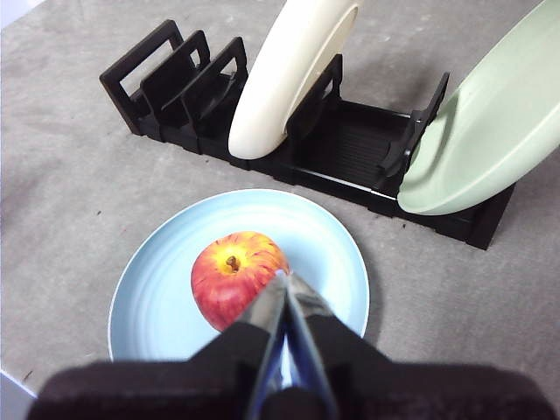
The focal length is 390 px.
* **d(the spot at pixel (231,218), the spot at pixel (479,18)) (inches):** 16
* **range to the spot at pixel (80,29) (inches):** 26
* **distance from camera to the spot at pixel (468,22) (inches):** 20
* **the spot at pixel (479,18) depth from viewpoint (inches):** 20
